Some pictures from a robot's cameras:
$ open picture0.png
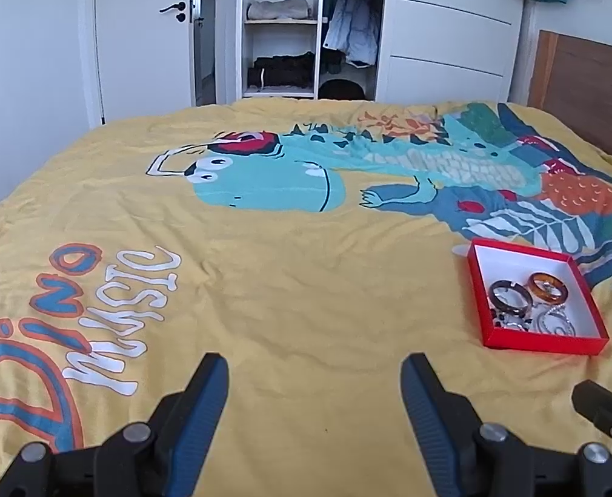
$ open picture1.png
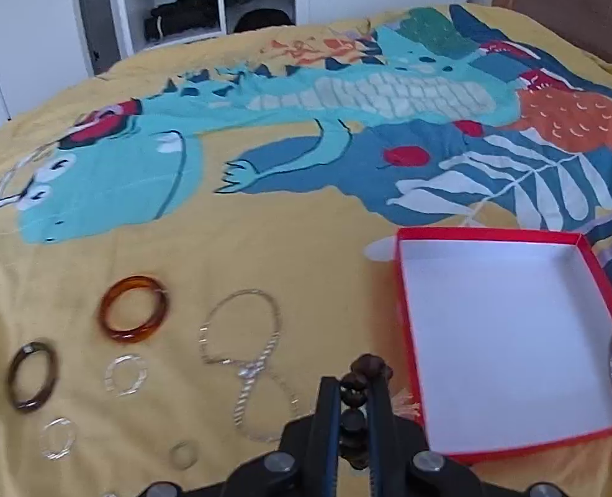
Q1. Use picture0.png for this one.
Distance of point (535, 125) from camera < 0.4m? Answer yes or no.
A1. No.

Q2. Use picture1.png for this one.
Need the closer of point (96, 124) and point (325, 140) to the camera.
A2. point (325, 140)

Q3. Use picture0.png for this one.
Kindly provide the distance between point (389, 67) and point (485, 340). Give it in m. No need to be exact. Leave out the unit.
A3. 1.54

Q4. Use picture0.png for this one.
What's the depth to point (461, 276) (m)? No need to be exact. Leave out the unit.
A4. 0.55

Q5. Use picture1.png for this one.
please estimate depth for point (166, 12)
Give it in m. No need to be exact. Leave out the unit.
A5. 1.32

